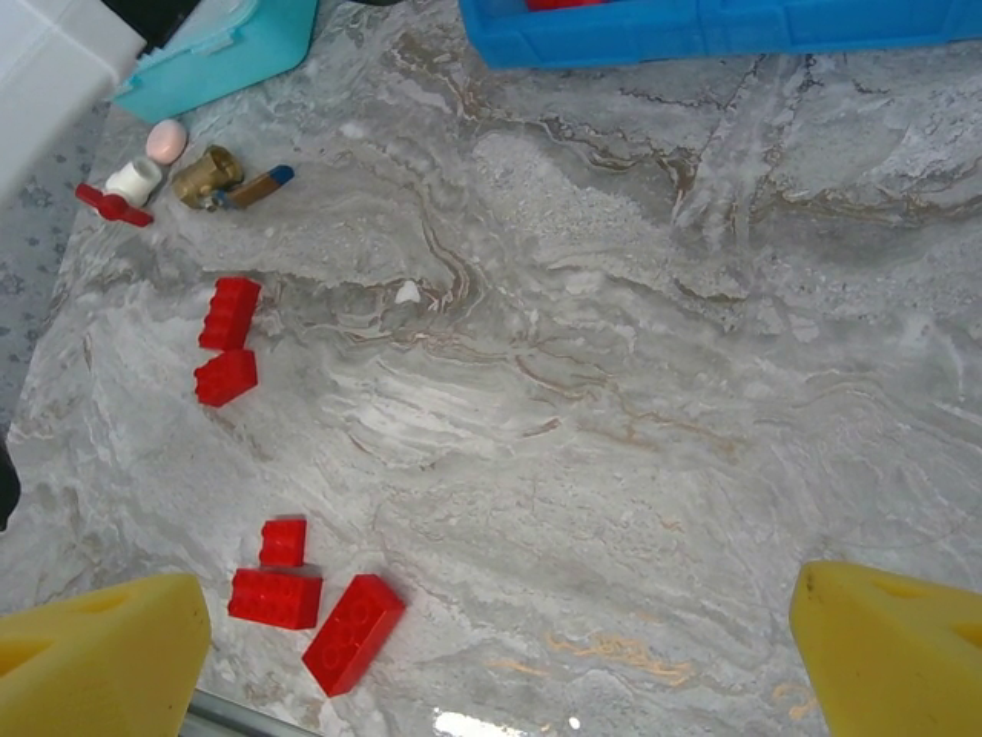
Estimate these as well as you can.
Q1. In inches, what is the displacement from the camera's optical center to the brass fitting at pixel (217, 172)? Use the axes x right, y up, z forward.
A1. (-10.0, 7.1, 21.5)

